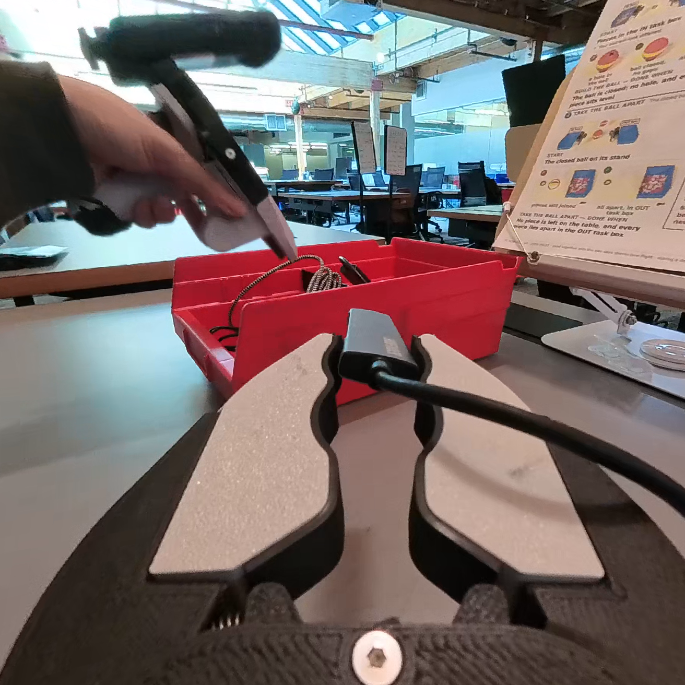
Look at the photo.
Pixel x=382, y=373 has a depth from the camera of 4.1 inches.
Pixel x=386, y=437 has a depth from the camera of 12.0 inches.
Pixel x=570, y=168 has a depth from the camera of 15.5 inches.
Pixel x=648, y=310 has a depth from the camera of 62.9 inches.
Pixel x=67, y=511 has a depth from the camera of 9.9 inches.
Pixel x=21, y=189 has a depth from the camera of 10.8 inches.
